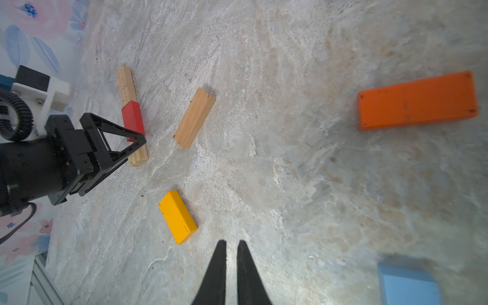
* **grip width for the yellow block at [178, 216]:** 3.4 cm
* **real distance the light blue block at [409, 285] to the orange block at [417, 101]:** 12.4 cm
* **estimated depth of the yellow block at [178, 216]:** 22.4 cm
* **real length of the yellow block at [178, 216]:** 6.3 cm
